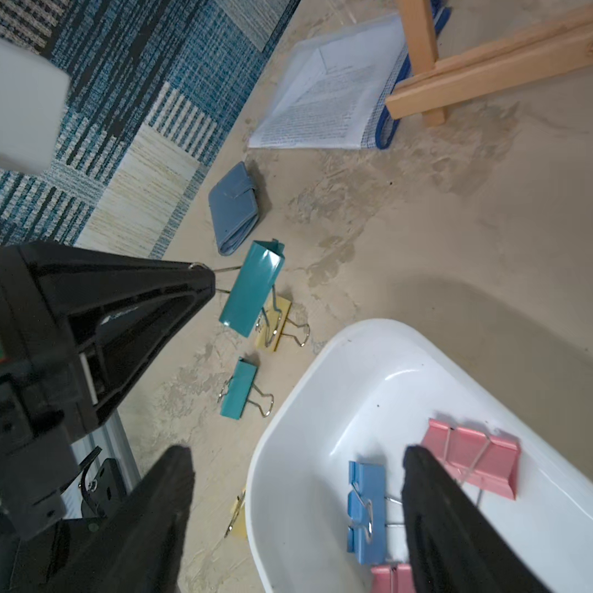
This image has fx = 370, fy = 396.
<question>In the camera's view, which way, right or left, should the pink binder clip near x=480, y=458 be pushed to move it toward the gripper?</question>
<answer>Left</answer>
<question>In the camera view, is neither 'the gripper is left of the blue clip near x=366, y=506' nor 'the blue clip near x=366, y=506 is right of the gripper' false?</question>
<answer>Yes</answer>
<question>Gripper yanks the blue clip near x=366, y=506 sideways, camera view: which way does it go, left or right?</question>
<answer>Left</answer>
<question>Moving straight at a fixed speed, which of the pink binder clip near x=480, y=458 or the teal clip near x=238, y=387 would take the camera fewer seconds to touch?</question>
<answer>The pink binder clip</answer>
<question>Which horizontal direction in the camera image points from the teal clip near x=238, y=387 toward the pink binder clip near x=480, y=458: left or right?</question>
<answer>Right</answer>
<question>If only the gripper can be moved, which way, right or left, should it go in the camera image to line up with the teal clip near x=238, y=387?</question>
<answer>Left</answer>
